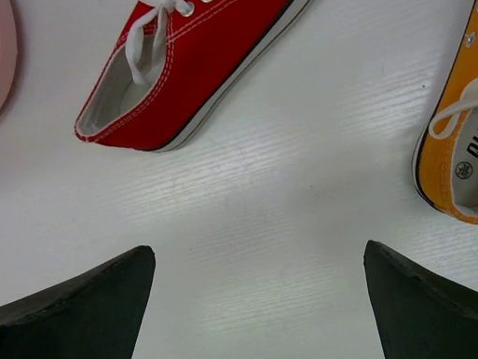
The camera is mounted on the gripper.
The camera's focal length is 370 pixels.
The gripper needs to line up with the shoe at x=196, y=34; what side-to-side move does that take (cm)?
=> 4.0 centimetres left.
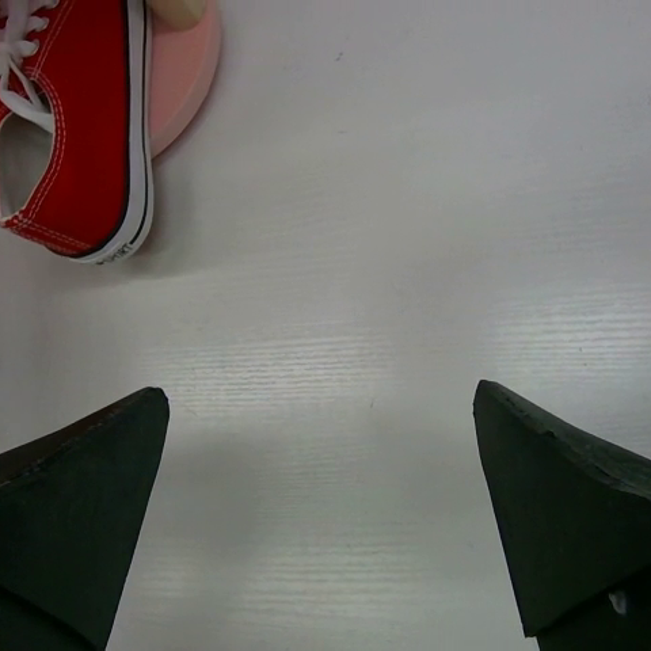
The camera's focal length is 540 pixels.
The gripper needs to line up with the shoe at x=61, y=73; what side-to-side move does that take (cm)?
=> 13.4 centimetres left.
